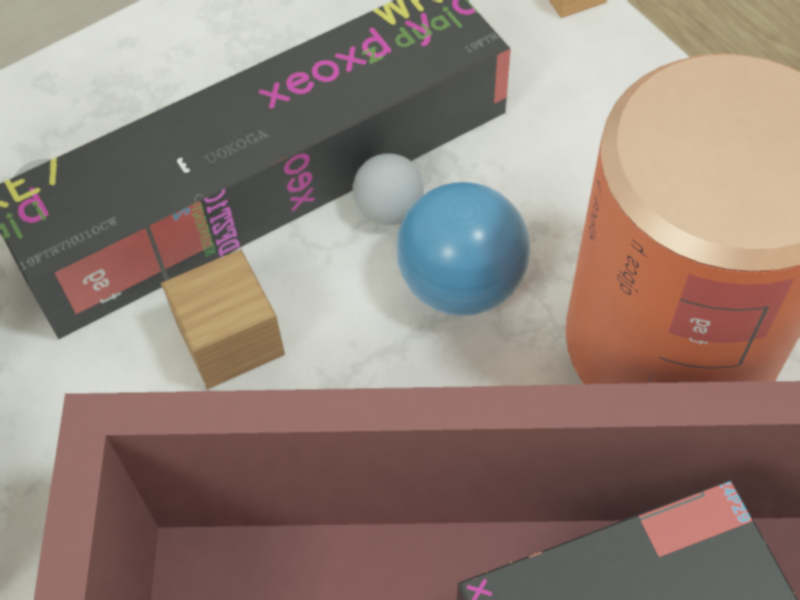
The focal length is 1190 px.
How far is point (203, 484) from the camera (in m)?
0.352
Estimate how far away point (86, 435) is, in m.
0.322
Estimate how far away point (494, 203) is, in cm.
39.6
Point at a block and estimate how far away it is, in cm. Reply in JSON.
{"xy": [224, 318], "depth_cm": 39.2}
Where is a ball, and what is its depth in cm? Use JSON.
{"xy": [387, 188], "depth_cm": 42.4}
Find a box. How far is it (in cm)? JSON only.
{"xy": [247, 155], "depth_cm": 41.4}
